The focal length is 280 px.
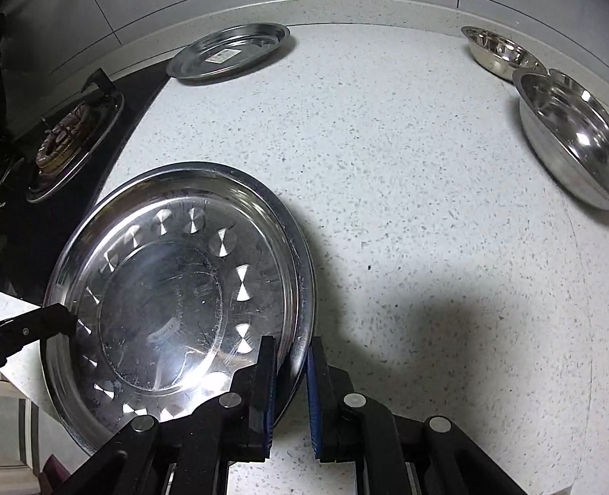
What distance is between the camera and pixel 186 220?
0.541 feet

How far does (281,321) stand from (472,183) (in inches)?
6.31

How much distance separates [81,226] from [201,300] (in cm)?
11.4

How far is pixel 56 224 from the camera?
0.695ft

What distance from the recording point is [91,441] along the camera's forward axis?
97mm

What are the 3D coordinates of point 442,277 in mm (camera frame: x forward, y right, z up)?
(147, 79, -16)

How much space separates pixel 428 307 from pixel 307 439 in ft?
0.310

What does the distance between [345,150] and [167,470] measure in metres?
0.206

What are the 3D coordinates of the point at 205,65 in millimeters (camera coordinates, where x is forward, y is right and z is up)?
(300, -124, 245)

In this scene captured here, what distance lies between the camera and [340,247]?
16.2 centimetres

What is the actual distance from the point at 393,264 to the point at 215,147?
0.545 feet

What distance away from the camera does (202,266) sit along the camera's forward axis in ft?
0.501

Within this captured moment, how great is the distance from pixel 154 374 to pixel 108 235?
0.106m

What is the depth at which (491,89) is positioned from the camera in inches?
8.82

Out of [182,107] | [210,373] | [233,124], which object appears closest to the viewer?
[210,373]

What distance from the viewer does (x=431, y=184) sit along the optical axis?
17.5 cm

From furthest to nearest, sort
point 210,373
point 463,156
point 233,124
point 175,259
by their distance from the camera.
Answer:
point 233,124, point 463,156, point 175,259, point 210,373

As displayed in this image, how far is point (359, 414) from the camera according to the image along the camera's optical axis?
68 millimetres

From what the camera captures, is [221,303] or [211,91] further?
[211,91]

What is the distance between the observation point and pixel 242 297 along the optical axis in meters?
0.143

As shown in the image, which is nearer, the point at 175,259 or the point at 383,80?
the point at 175,259

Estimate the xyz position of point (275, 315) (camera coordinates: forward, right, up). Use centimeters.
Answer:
(13.6, -1.4, -3.3)

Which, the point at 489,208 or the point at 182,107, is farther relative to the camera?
the point at 182,107
